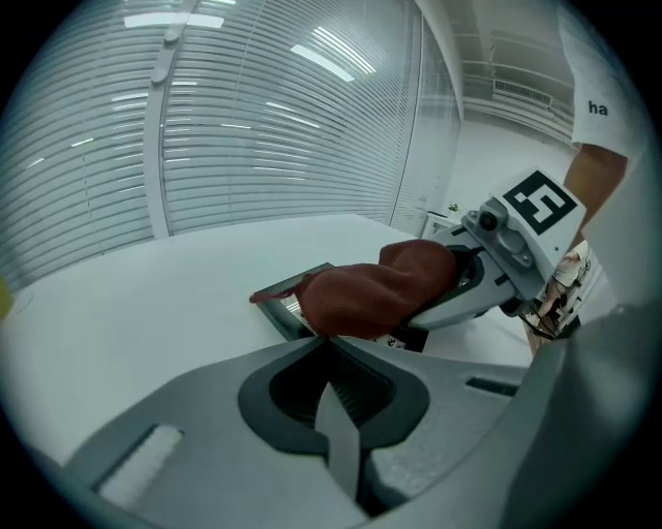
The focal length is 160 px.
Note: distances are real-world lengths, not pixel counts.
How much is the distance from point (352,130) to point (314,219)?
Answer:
Best guess: 14.5 inches.
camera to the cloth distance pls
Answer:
Looks like 4.6 inches.
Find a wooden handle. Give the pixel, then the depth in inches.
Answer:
I can't find the wooden handle in this picture.
